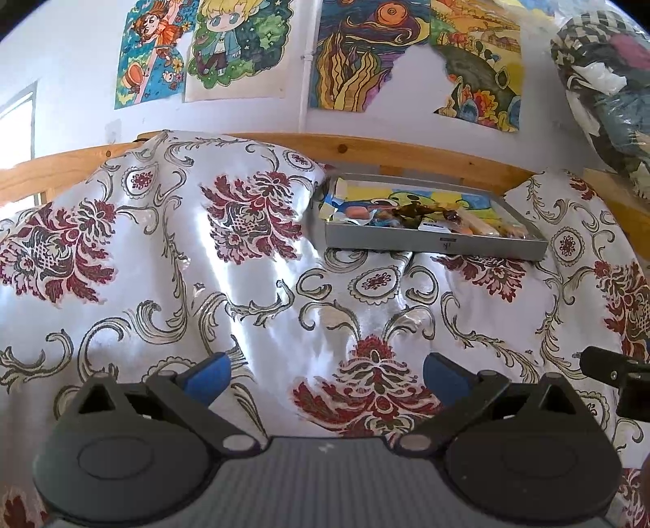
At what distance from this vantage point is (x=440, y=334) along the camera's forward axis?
322 mm

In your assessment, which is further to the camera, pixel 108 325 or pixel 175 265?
pixel 175 265

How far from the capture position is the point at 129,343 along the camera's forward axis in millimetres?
222

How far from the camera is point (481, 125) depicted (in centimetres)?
59.8

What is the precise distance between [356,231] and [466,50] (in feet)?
1.926

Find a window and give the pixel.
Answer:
(16, 122)

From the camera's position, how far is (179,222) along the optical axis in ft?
1.006

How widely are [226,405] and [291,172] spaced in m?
0.387

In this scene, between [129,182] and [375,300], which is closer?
[375,300]

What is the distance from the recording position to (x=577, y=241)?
1.189ft

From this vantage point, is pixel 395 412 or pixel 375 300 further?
pixel 375 300

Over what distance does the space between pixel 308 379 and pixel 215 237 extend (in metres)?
0.201

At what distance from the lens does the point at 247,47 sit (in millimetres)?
537

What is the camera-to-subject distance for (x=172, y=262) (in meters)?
0.290

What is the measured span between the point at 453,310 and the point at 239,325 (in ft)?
0.796

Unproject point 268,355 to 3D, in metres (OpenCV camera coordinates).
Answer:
(-0.053, 0.066, 0.260)

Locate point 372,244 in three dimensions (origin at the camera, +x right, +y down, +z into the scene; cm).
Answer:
(6.1, -5.1, 40.6)

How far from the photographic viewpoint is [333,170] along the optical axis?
0.598 m

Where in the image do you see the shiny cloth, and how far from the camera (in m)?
[252,293], 0.318 m
